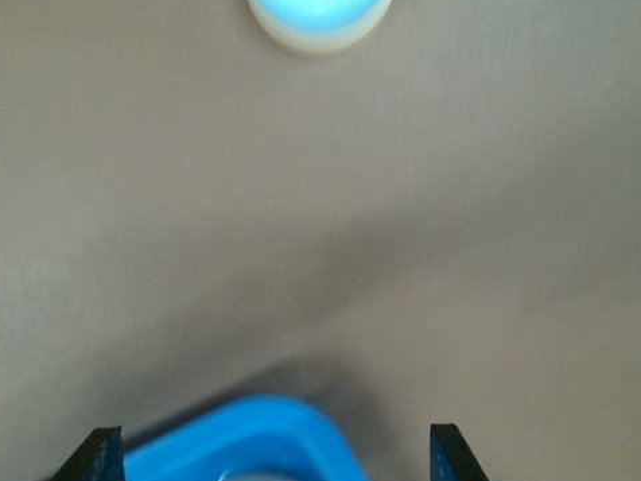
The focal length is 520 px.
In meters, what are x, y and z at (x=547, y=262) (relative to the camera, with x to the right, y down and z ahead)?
(0.102, 0.010, 0.236)

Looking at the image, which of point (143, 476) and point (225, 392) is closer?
point (143, 476)

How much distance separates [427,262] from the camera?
0.774ft

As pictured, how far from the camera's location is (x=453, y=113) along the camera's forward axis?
0.744 feet

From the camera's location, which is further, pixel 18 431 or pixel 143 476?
pixel 18 431

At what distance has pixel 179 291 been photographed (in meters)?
0.237

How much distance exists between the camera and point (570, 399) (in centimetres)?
24.5

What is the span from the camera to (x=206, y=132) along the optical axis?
22.7 centimetres

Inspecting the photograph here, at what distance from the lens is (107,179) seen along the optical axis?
0.230 metres

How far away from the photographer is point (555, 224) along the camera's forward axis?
0.233 metres

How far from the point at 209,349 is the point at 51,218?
92mm

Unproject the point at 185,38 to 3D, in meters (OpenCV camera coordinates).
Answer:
(-0.058, -0.086, 0.222)

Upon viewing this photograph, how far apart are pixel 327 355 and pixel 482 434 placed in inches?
3.30

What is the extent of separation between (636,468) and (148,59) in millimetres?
295

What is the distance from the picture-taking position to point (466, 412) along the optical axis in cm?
24.6

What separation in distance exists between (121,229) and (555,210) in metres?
0.194
